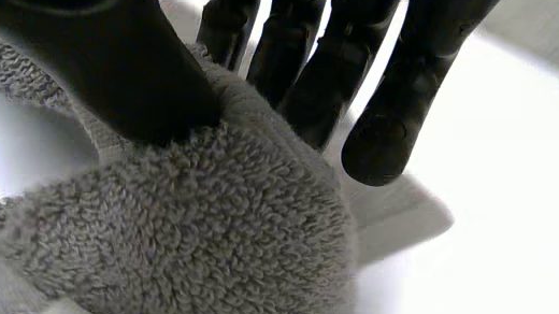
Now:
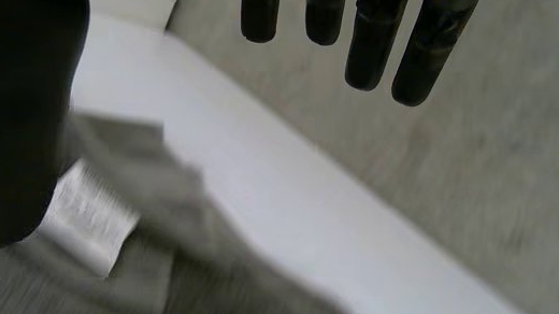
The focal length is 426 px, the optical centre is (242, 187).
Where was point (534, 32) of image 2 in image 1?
out of view
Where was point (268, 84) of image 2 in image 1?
out of view
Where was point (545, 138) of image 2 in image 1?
out of view
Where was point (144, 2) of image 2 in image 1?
out of view
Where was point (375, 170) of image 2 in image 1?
out of view
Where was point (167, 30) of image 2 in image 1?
out of view
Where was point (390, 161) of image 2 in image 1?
out of view
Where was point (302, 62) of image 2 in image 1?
out of view
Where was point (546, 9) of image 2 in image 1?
out of view
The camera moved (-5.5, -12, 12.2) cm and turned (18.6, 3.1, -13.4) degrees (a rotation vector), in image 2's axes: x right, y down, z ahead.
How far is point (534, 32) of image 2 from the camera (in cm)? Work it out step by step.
Same point in image 1: out of view, so can't triangulate
Depth by eye ~ 51.8 cm
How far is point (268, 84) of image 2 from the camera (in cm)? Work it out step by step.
Same point in image 1: out of view, so can't triangulate
Depth by eye ~ 78.2 cm
